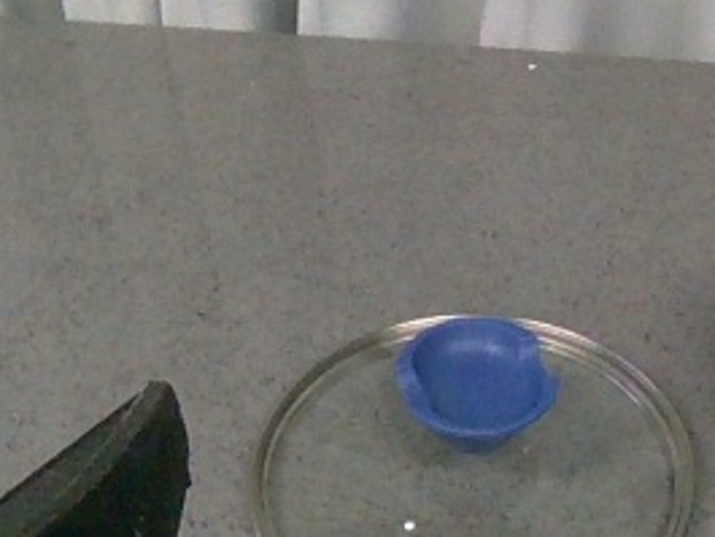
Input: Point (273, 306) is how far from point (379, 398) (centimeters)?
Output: 8.5 centimetres
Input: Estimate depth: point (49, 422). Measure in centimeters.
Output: 46.9 centimetres
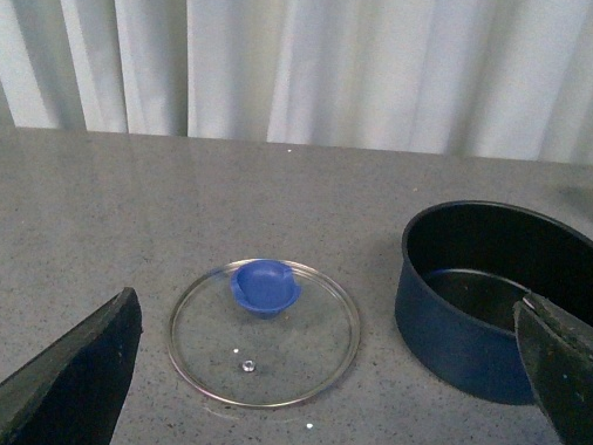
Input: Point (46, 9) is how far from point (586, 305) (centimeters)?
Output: 77.5 centimetres
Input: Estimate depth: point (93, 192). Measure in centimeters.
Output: 60.9 centimetres
